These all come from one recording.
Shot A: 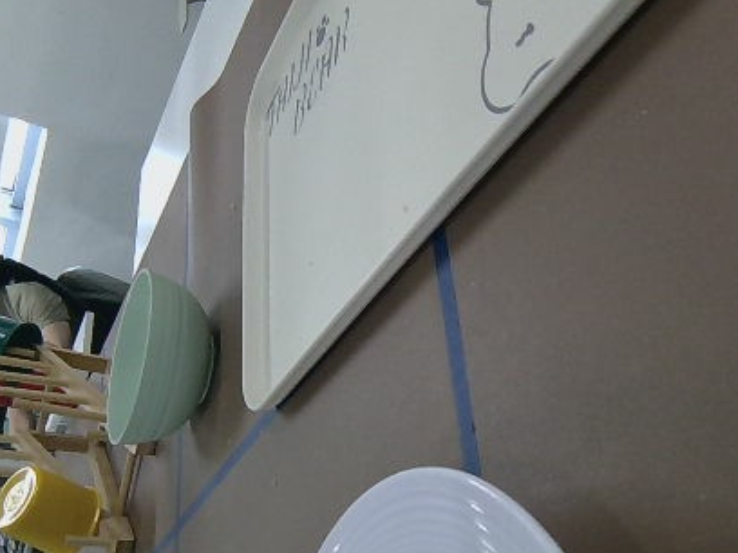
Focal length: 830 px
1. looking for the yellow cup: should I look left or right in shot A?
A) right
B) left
B)
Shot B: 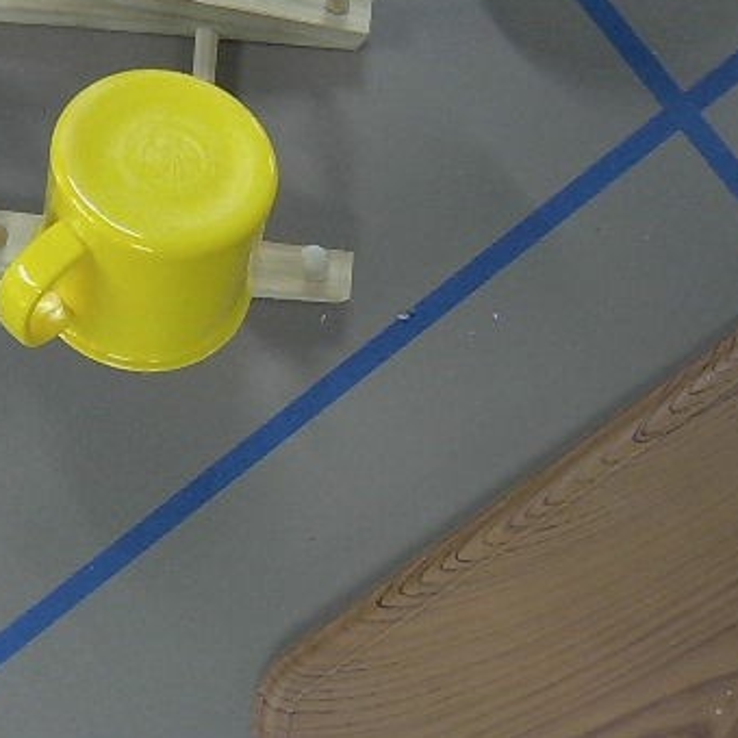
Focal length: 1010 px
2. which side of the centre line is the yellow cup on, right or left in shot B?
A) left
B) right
A)
